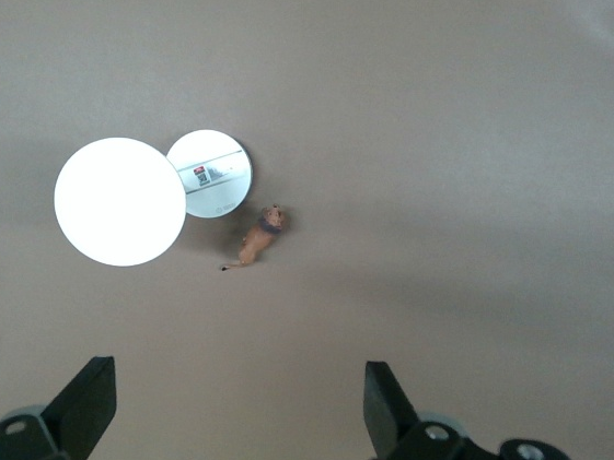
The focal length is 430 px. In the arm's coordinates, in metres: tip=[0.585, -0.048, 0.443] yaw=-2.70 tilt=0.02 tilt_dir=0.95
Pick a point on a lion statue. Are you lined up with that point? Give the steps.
Lion statue: pixel (261, 235)
Spot straight below the gripper: (266, 242)
Error right in the picture ≈ -0.006 m
Error up in the picture ≈ 0.011 m
Picture right, in the arm's axes = (cos(yaw), sin(yaw)) = (cos(-2.70), sin(-2.70)) = (-0.904, -0.427)
Picture up, in the arm's axes = (-sin(yaw), cos(yaw)) = (0.427, -0.904)
Move = error right * picture right + error up * picture up = -0.006 * (-0.904, -0.427) + 0.011 * (0.427, -0.904) = (0.010, -0.007) m
New position = tip + move = (0.585, -0.048) + (0.010, -0.007) = (0.595, -0.055) m
Distance to move = sqrt(0.010^2 + (-0.007)^2) = 0.012 m
Lined up (within 0.02 m)? 0.012 < 0.02, so yes
